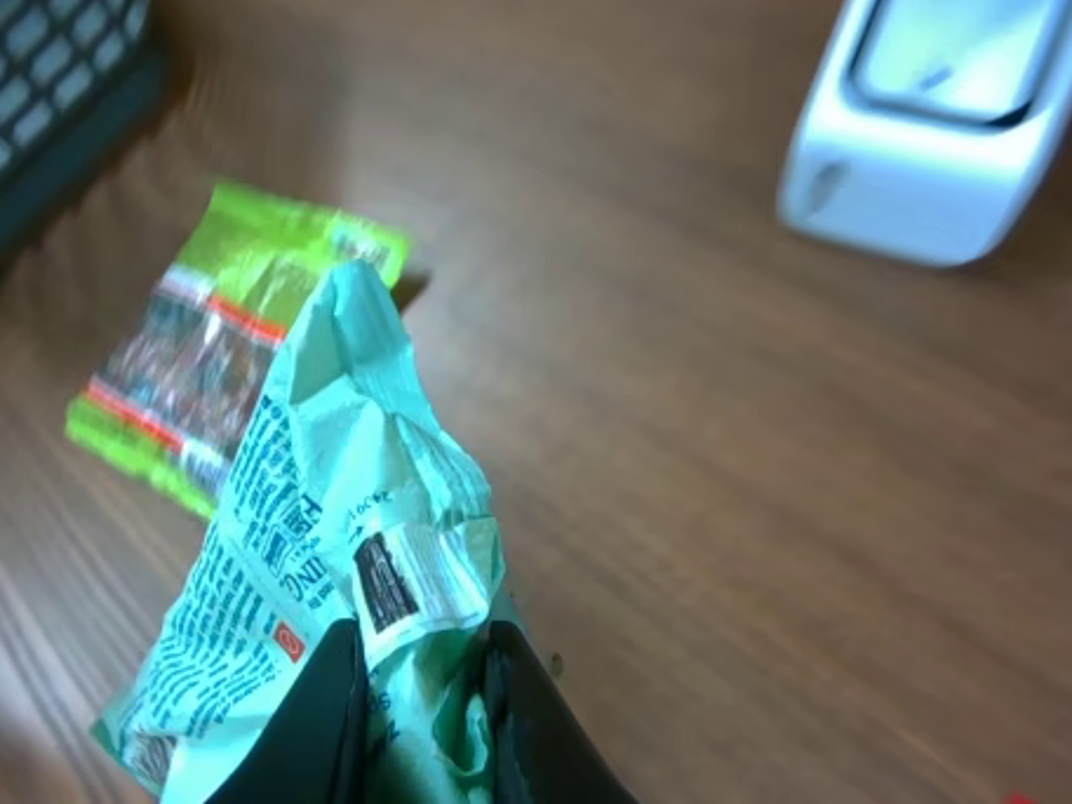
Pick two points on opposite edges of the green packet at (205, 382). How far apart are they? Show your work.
Actual size ≈ 17.6 cm
Edges: (142, 478), (322, 208)
Size in pixels = √((322 − 142)² + (478 − 208)²) = 324 px
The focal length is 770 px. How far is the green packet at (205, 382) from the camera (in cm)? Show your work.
Depth = focal length × actual size ÷ size in pixels = 770 × 17.6 ÷ 324 = 41.8 cm
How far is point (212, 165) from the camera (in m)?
0.504
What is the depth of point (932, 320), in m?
0.341
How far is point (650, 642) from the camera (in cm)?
31.7
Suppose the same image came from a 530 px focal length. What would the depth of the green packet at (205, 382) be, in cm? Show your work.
Depth = focal length × actual size ÷ size in pixels = 530 × 17.6 ÷ 324 = 28.8 cm
